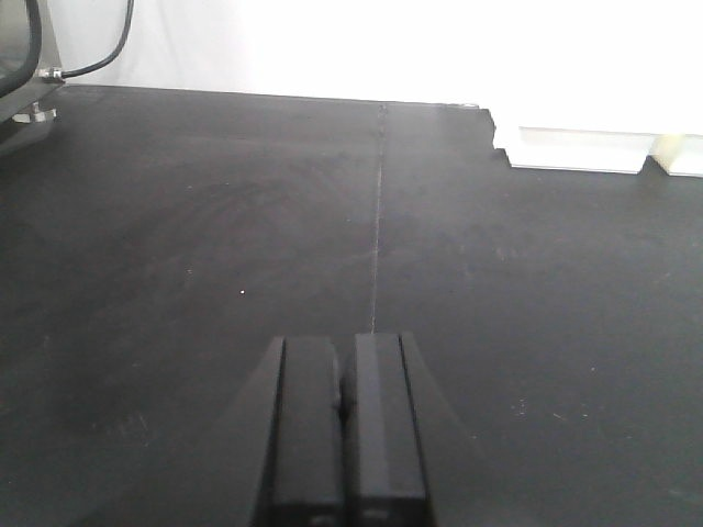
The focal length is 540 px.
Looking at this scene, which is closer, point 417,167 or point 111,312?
point 111,312

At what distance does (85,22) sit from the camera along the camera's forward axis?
0.73 metres

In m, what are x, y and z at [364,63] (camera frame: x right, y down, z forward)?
(0.033, -0.240, 0.738)

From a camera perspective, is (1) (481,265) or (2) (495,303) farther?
(1) (481,265)

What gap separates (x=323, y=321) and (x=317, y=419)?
0.28 m

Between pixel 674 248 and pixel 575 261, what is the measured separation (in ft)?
0.31

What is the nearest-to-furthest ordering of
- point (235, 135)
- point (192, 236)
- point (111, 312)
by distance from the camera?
1. point (111, 312)
2. point (192, 236)
3. point (235, 135)

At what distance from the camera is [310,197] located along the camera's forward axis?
51.0 centimetres

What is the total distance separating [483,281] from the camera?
0.40 meters

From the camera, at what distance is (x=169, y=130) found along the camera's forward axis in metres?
0.65

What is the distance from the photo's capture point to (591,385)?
31.9 cm

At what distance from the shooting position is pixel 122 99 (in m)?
0.73

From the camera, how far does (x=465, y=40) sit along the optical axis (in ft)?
2.33

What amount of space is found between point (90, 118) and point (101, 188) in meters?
0.20

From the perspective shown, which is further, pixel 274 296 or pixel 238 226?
pixel 238 226

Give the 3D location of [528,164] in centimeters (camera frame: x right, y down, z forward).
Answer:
(19.7, -7.9, 57.0)

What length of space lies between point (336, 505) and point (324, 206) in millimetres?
427

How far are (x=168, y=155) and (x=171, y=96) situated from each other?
19.7cm

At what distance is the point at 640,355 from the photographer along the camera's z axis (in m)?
0.34

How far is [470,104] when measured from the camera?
74.7cm

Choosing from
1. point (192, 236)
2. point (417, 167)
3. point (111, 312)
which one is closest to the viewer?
point (111, 312)

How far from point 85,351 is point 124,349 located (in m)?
0.02

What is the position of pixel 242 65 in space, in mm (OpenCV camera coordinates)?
(-134, -242, 755)
